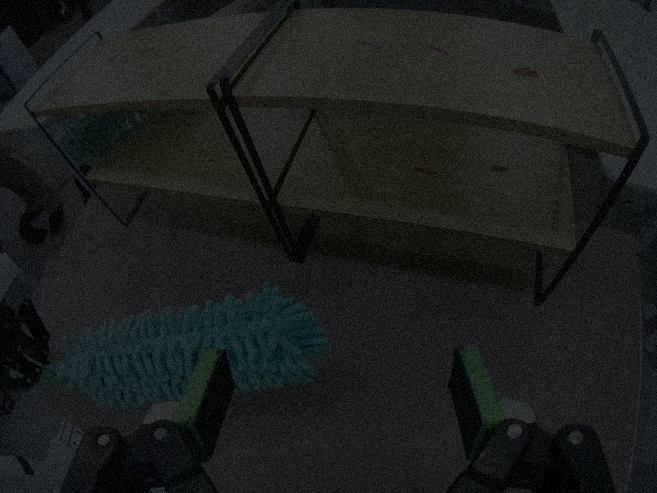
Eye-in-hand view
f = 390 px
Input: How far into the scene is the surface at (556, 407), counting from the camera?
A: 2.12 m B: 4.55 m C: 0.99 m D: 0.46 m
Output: D
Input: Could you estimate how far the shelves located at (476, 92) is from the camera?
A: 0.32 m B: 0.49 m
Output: A
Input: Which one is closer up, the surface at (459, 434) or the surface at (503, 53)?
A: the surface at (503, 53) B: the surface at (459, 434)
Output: A
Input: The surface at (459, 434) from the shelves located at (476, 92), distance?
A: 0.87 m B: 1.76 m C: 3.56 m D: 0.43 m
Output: D
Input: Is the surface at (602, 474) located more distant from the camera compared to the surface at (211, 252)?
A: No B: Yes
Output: A
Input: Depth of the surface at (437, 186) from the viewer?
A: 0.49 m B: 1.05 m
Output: A
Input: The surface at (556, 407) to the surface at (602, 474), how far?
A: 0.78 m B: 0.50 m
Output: B
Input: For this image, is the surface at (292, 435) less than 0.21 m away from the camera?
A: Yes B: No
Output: B
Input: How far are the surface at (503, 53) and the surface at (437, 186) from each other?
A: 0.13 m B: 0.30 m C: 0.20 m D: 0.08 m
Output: C
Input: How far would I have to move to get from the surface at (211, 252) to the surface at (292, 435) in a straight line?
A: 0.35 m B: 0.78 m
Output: A
